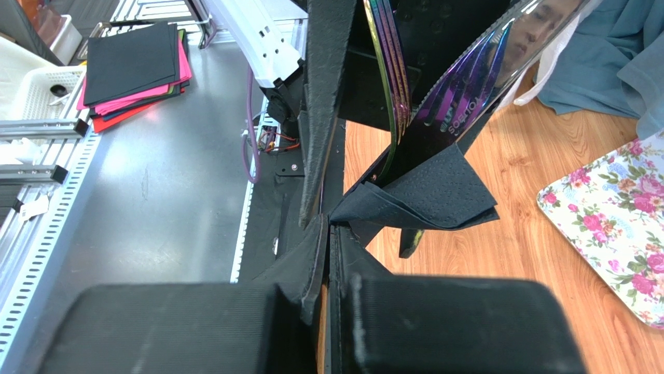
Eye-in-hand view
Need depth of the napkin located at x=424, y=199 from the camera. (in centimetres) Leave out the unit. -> 12.9
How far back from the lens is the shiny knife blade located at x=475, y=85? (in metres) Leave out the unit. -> 0.133
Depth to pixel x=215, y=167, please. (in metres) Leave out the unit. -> 0.616
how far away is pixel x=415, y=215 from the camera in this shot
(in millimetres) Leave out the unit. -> 127
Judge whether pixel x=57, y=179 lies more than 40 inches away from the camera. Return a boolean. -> False
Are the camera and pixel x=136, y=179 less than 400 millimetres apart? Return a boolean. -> False
